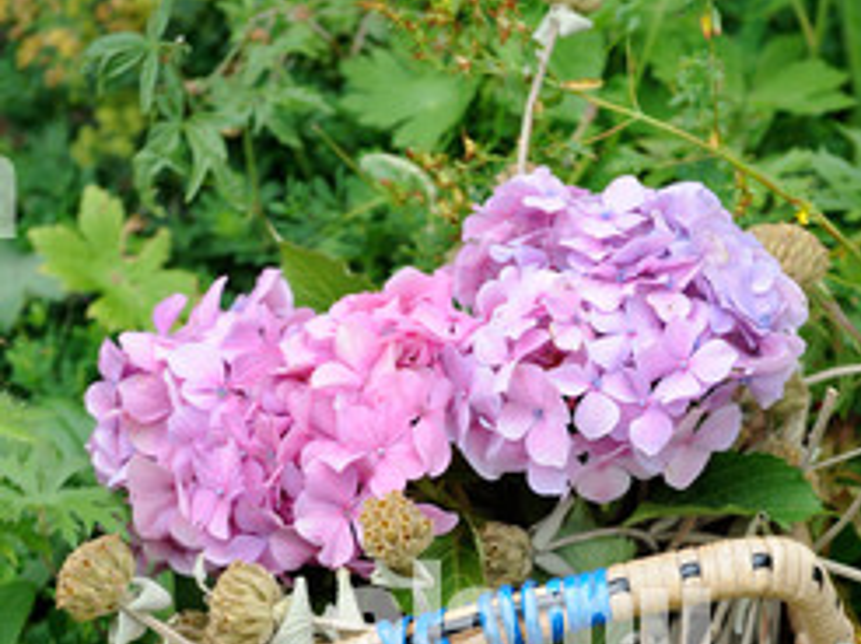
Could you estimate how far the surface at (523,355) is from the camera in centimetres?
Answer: 114.7 centimeters
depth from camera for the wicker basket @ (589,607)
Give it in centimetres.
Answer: 110.8 centimeters
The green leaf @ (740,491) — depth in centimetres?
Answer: 119.7 centimeters
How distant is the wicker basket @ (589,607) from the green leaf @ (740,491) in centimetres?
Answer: 12.3 centimeters
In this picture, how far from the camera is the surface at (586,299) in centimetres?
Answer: 115.2 centimeters
